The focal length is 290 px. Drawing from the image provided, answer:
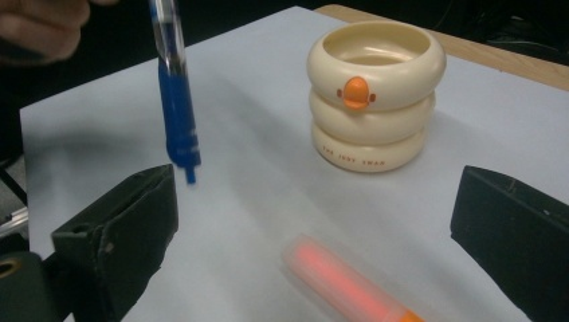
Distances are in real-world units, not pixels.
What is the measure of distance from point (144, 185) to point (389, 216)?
0.195m

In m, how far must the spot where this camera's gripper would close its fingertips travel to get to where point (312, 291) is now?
0.113

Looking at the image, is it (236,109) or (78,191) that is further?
(236,109)

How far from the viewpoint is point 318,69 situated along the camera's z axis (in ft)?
0.702

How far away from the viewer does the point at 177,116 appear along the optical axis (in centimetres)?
13.2

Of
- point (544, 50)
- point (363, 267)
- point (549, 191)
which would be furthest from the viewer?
point (544, 50)

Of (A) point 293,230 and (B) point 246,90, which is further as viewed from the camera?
(B) point 246,90

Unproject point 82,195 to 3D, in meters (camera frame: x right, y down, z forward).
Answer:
(-0.194, 0.033, 0.279)

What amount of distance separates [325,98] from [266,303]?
15.3cm

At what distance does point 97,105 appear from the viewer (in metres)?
0.399

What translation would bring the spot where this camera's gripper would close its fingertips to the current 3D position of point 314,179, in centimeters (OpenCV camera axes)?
(1.8, 1.0, 14.7)

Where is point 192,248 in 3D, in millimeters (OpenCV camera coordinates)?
(-71, 68, 225)

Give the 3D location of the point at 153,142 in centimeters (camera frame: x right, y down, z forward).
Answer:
(-14.5, -2.0, 32.5)

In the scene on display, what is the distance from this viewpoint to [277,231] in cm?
22.7

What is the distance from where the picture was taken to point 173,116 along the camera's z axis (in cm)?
13.2

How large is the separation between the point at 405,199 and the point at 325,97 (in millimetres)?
104

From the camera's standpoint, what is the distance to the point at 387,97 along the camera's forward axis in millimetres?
194

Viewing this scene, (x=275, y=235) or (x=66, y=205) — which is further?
(x=66, y=205)

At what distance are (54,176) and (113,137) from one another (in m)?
0.070

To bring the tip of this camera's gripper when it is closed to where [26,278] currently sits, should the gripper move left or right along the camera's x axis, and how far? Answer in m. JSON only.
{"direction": "left", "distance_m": 0.054}

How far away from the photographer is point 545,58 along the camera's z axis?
143.7 cm

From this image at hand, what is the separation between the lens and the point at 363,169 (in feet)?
0.801

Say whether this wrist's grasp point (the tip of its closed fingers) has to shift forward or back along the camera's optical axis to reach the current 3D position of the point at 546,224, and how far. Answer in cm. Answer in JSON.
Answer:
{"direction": "back", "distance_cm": 5.2}

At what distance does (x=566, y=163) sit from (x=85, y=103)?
544mm

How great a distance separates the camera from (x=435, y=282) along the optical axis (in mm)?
186

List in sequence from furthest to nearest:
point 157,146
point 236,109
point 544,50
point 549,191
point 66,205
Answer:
point 544,50
point 236,109
point 157,146
point 66,205
point 549,191

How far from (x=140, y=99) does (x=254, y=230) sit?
0.275m
